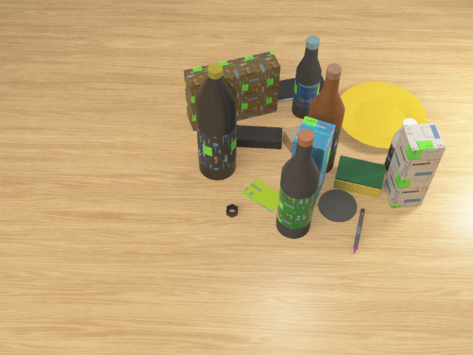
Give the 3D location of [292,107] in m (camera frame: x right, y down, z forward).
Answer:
(0.141, -0.176, 1.576)

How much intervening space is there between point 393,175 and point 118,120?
2.233 ft

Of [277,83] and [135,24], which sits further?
[135,24]

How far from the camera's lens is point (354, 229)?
4.508ft

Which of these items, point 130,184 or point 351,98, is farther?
point 351,98

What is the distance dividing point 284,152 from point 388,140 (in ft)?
0.843

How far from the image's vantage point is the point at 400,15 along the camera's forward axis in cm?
181.6

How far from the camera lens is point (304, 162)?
118.0cm

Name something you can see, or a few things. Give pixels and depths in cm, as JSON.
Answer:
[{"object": "plate", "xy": [379, 112], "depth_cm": 158.0}, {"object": "pen", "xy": [358, 229], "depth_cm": 136.3}]

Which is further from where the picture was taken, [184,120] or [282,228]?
[184,120]

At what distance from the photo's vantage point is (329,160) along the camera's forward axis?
143.2 cm

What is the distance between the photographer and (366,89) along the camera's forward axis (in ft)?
5.290

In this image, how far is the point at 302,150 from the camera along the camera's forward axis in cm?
115.5

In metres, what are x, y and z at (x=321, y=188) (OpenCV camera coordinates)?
(0.194, 0.026, 1.436)

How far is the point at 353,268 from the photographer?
1316mm

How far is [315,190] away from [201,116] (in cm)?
28.1

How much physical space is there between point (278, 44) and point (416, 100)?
412 mm

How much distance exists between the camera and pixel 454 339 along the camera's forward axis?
1224 mm
